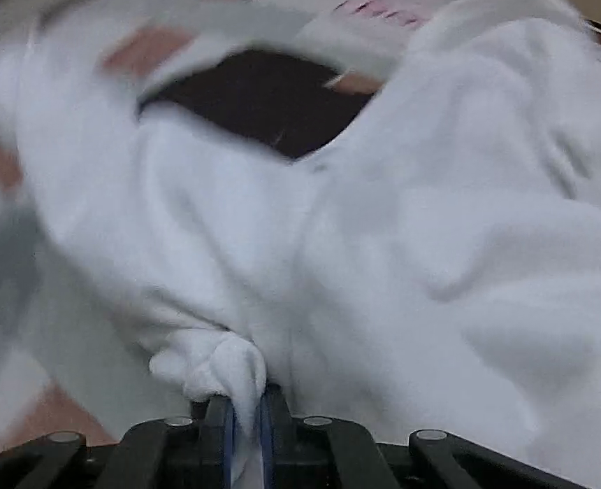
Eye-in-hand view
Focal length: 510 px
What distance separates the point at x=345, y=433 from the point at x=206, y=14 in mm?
About 430 mm.
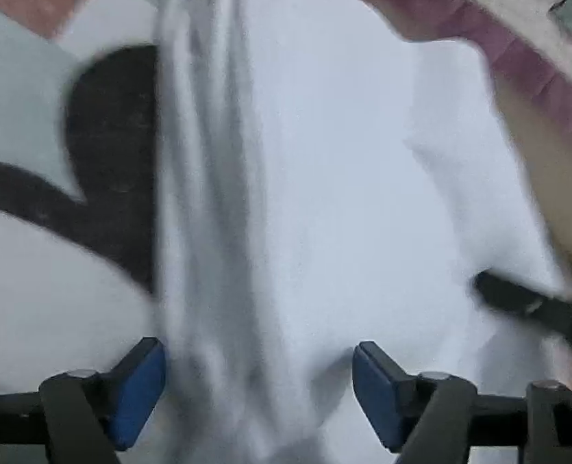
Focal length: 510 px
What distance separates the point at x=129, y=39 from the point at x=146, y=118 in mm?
About 47 mm.
